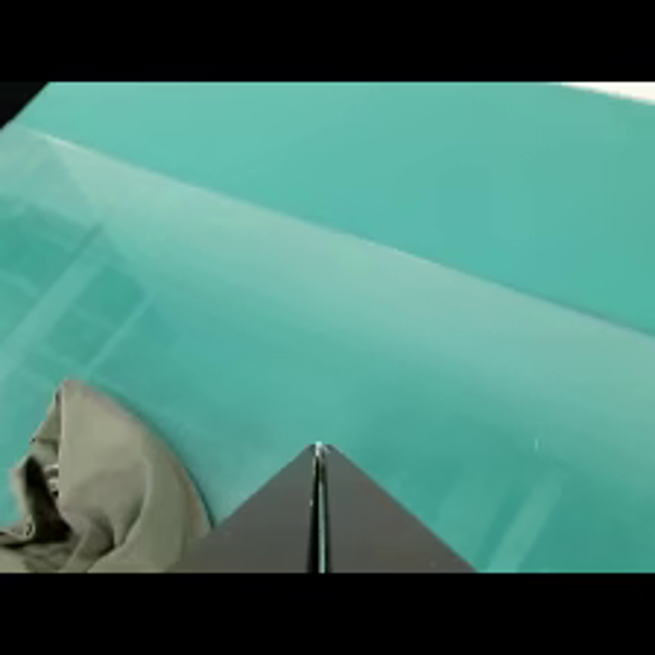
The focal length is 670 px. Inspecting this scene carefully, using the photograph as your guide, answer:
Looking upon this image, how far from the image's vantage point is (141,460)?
64.0 cm

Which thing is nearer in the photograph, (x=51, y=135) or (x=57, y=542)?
(x=57, y=542)

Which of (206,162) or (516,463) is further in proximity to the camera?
(206,162)

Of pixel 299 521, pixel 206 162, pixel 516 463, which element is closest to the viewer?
pixel 299 521

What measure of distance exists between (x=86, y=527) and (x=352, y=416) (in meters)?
0.27

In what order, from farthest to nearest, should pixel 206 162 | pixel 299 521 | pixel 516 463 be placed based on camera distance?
pixel 206 162 → pixel 516 463 → pixel 299 521

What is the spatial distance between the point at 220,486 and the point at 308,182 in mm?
373

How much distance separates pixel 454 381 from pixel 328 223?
0.25 metres

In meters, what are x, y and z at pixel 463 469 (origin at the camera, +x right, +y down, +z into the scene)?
(0.160, 0.094, 0.598)

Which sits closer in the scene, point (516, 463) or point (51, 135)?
point (516, 463)

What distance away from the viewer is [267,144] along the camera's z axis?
80.5 centimetres

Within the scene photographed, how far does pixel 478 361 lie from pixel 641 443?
0.16m

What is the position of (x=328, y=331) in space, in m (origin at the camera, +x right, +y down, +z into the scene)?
(0.047, -0.034, 0.701)

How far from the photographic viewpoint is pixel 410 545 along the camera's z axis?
11.1cm

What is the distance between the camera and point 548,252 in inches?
26.74

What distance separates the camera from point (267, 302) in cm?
73.5

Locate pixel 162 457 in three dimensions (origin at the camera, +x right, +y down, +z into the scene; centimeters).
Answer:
(-11.8, 9.0, 64.5)

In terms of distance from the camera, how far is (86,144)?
3.034 feet

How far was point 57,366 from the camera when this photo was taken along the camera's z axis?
748mm

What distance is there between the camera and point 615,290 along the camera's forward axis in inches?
25.51

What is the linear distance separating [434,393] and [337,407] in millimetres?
93

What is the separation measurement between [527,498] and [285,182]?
450mm

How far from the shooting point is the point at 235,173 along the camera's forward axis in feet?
2.72
